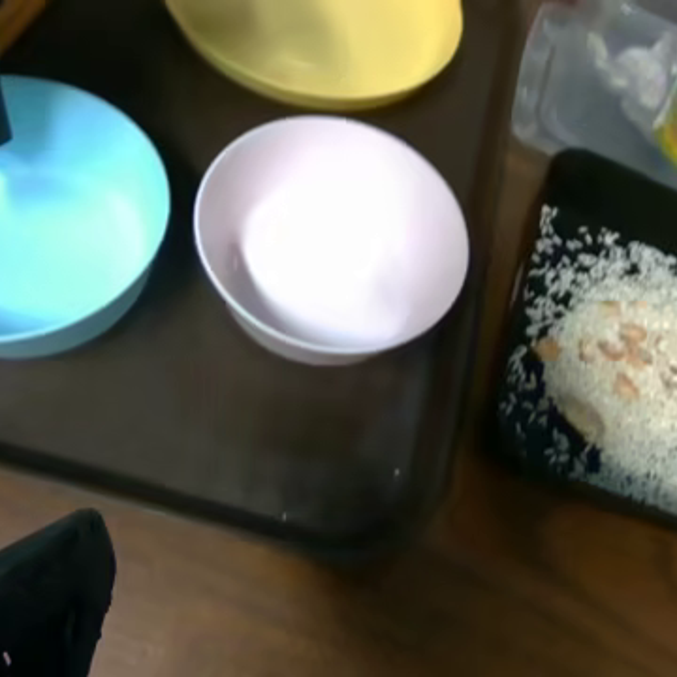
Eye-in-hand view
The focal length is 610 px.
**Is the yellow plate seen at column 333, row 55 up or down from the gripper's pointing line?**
Up

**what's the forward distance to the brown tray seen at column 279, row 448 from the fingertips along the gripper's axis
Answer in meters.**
0.151 m

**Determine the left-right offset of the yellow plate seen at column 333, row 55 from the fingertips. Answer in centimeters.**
Left: 4.3 cm

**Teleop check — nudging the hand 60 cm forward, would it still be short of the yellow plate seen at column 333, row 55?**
No

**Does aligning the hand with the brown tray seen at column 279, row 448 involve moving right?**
No

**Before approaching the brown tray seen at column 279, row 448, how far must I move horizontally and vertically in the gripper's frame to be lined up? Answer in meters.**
Left: 0.054 m, down: 0.085 m

